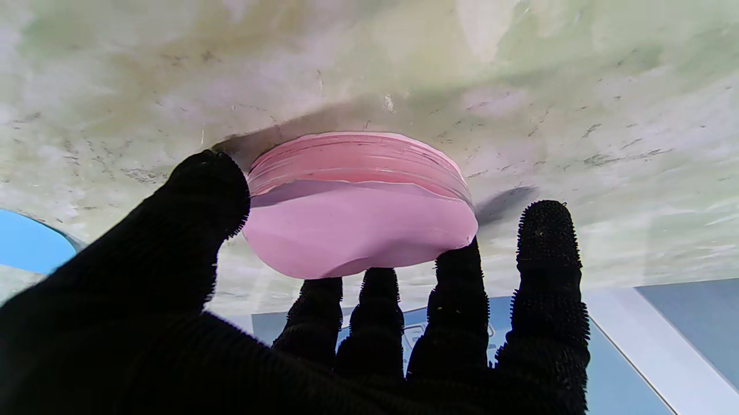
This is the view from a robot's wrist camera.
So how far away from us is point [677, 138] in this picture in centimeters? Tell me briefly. Point [677, 138] is at a depth of 9.3 cm.
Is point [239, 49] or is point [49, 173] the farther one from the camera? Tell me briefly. Checking point [239, 49] against point [49, 173], the farther from the camera turns out to be point [49, 173].
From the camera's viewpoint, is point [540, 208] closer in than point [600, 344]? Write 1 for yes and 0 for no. 1
